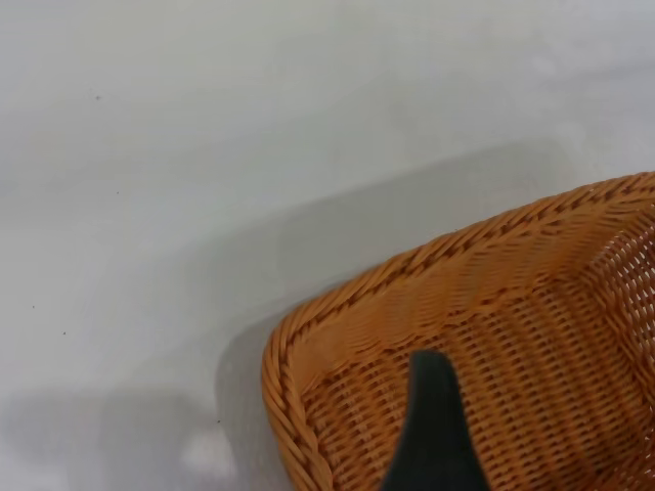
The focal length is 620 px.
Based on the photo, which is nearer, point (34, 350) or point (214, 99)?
point (34, 350)

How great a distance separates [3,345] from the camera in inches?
12.97

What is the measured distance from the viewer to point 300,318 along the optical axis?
284 millimetres

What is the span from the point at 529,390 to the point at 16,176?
32.8 centimetres

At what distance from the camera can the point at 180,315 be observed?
1.186ft

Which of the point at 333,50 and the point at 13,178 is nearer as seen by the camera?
the point at 13,178

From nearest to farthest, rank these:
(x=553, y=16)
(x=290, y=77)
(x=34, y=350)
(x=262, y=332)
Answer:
(x=34, y=350), (x=262, y=332), (x=290, y=77), (x=553, y=16)

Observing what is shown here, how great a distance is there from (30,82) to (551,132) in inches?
14.34

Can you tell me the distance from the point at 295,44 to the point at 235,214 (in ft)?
0.44

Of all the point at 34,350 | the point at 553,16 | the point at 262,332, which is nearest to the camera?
the point at 34,350

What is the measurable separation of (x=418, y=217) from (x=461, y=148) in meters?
0.07

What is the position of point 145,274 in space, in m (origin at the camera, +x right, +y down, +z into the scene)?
(-0.109, 0.012, 0.362)

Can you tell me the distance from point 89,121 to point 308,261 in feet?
0.51

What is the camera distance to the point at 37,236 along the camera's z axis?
35.0cm

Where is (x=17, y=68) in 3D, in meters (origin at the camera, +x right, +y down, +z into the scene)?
(-0.186, -0.109, 0.373)

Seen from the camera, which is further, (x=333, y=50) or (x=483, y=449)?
(x=333, y=50)

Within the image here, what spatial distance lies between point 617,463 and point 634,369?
62 millimetres

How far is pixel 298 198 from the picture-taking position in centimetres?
40.5

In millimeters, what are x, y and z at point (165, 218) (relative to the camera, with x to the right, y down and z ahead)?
(-101, -21, 375)

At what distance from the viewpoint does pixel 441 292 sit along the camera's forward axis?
357 millimetres

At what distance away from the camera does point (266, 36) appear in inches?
17.01

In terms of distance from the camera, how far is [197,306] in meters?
0.37

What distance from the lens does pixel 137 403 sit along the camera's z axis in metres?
0.34
